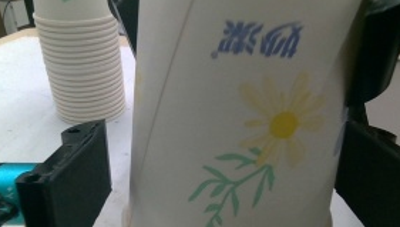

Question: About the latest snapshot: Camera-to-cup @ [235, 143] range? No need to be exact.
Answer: 62 millimeters

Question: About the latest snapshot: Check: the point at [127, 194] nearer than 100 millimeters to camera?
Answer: no

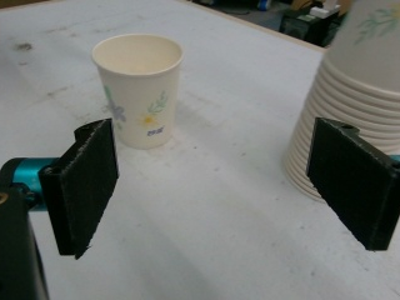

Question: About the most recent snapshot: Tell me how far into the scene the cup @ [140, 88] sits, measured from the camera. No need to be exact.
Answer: 200 millimeters

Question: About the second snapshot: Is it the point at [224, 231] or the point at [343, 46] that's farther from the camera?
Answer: the point at [224, 231]

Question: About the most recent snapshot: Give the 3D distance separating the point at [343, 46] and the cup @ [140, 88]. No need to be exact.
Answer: 135 millimeters

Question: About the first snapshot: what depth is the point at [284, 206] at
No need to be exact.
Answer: 68 millimeters

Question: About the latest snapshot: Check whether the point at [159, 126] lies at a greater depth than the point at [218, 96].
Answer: no

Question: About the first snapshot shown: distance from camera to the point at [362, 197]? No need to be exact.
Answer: 89 millimeters

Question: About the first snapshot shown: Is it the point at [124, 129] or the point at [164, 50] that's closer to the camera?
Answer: the point at [164, 50]

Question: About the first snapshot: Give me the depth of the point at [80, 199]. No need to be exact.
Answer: 83 millimeters

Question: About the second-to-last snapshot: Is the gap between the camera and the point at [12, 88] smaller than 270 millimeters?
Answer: no

